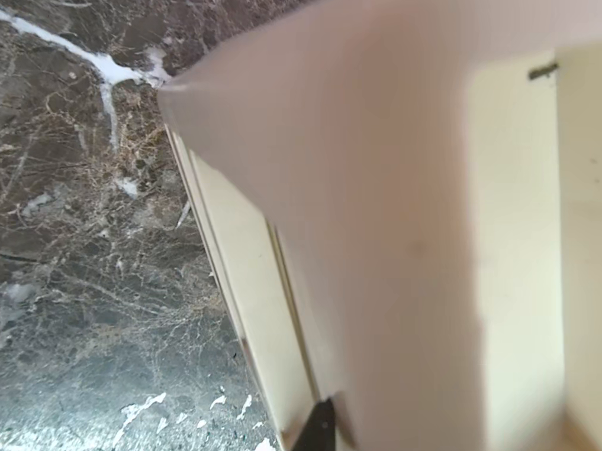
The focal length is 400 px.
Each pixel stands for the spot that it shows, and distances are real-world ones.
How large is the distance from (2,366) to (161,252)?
0.332 ft

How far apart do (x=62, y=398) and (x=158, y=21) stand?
0.772 feet

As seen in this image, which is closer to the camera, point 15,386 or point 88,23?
point 88,23

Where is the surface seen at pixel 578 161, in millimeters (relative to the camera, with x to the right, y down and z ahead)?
(76, -16, 95)

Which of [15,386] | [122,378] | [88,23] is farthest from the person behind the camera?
[122,378]

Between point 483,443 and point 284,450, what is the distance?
13.9 centimetres

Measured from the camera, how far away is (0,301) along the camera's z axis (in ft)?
0.907

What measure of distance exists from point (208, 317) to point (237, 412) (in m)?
0.086

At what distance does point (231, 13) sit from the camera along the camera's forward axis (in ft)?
0.934

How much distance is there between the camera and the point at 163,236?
302 mm

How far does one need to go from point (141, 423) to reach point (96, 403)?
35 mm

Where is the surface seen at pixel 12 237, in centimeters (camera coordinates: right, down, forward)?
(-16.0, 0.4, 27.1)

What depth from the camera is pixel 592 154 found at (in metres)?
0.091

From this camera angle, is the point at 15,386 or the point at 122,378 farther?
the point at 122,378

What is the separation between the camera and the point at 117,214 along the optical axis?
28.8 cm

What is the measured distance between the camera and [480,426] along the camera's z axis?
0.206 ft

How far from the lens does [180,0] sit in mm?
272

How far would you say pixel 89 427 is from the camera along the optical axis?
12.33 inches

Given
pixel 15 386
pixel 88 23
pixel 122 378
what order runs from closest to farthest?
1. pixel 88 23
2. pixel 15 386
3. pixel 122 378

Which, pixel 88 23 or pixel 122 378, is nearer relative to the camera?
pixel 88 23

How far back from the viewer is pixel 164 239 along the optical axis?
0.995 feet

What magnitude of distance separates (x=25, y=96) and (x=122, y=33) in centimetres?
6.1

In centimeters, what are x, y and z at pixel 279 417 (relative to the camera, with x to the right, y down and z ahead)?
(-0.7, 7.8, 18.5)
